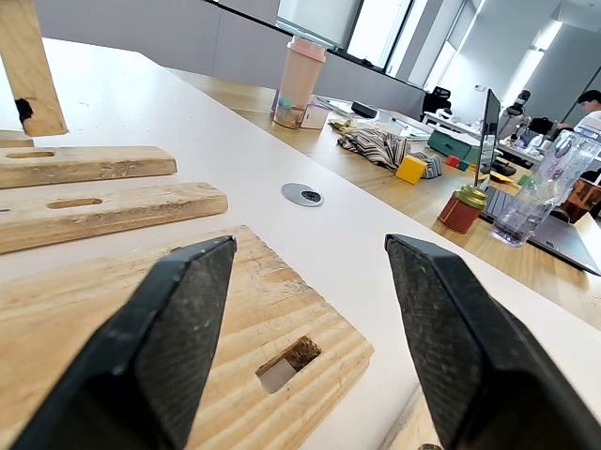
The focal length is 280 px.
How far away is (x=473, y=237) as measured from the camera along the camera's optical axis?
0.47 m

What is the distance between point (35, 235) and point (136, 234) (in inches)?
2.33

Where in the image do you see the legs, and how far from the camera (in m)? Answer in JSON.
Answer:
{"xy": [102, 211], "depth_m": 0.203}

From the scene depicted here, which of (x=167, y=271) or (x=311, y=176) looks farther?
(x=311, y=176)

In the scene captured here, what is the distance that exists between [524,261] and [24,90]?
63.0cm

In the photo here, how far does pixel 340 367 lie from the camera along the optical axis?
0.493 feet

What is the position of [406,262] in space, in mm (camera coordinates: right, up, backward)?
(30, -8, -86)

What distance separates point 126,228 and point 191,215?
5.3 cm

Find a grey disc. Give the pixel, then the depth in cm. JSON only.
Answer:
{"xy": [303, 195], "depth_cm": 37.5}

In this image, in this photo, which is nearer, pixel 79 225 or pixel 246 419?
pixel 246 419

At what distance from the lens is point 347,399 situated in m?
0.16

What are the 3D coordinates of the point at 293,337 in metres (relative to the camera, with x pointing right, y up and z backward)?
(-0.006, -0.056, -0.156)

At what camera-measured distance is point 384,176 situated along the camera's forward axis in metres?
0.60

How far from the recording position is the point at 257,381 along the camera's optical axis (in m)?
0.13

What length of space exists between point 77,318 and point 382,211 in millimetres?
360

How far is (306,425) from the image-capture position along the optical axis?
0.414 feet

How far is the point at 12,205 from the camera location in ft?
0.60

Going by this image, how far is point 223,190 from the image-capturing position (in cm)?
32.8

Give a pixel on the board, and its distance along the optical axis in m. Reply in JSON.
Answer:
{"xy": [54, 339], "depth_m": 0.124}

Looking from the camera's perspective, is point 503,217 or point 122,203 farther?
point 503,217
